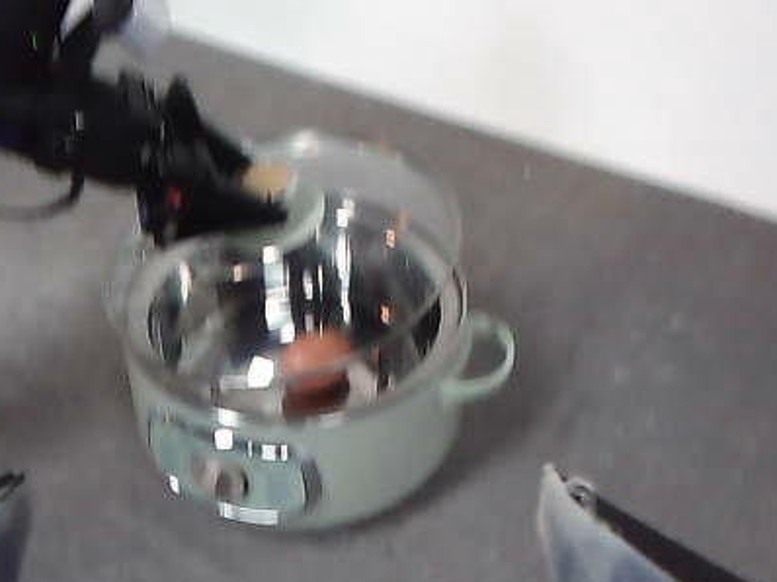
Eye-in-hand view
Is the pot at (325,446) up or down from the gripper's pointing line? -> down
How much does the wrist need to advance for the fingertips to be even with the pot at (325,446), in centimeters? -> 35.7
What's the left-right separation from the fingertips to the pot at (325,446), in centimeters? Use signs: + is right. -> 1.5
